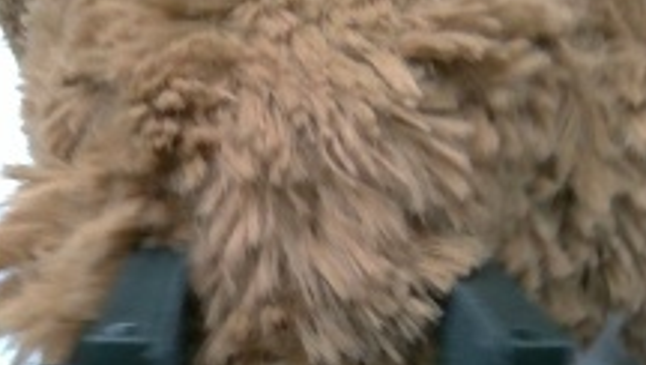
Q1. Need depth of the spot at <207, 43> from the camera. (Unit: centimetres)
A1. 9.3

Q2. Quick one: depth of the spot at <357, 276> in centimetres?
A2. 8.6

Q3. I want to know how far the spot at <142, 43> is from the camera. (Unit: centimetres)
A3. 9.6

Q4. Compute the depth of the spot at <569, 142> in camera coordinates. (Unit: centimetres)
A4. 9.9

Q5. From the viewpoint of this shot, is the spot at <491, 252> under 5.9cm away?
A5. No.

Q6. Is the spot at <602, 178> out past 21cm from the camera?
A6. No.

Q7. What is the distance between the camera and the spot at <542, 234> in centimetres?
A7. 9.9

